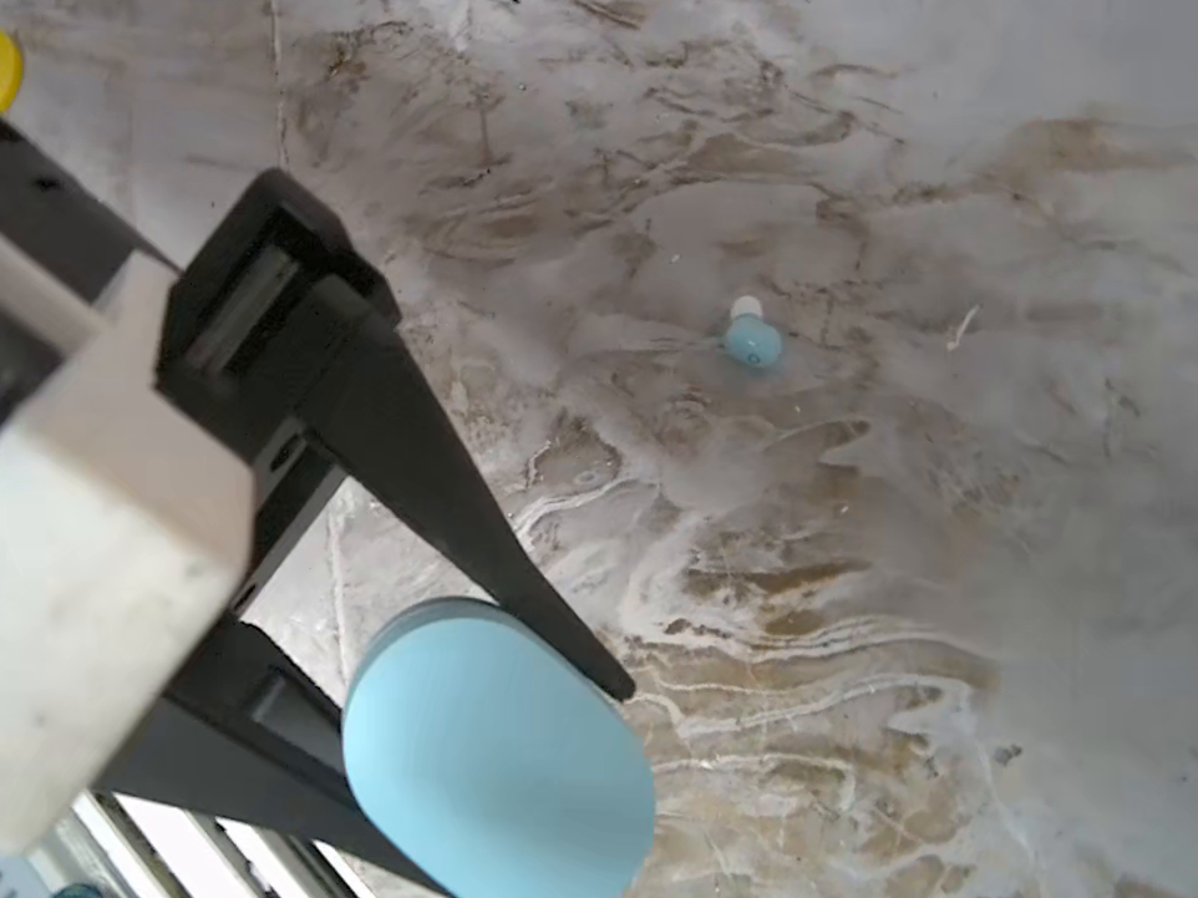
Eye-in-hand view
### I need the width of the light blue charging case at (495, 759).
About 4.0 cm, judging by the image.

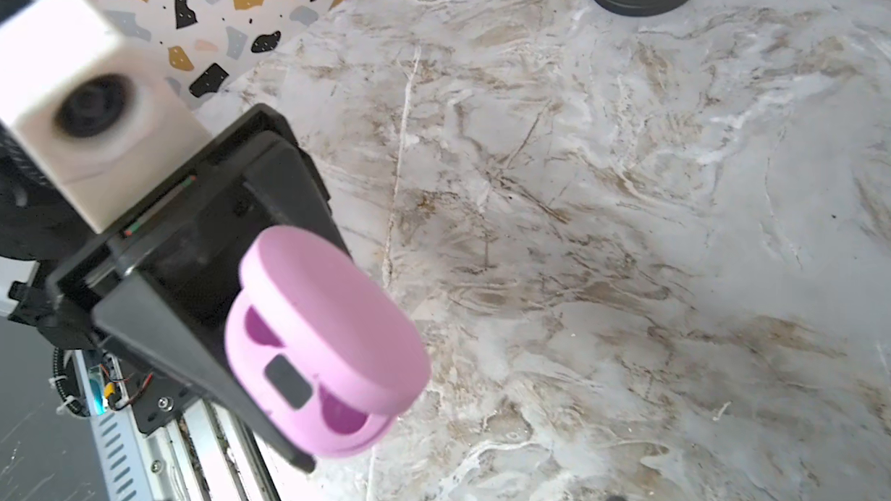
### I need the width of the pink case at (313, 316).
About 5.4 cm, judging by the image.

